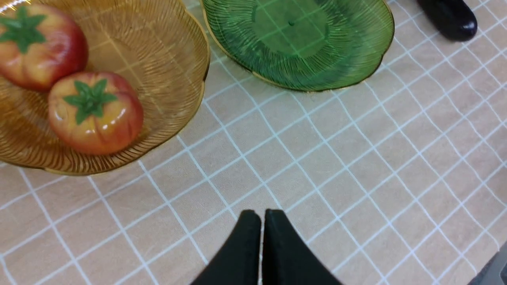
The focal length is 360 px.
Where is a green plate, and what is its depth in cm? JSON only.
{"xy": [297, 43], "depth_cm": 46.2}
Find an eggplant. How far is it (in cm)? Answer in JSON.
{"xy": [447, 15], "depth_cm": 49.9}
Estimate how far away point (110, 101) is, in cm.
31.4
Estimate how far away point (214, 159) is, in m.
0.388
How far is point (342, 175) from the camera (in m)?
0.416
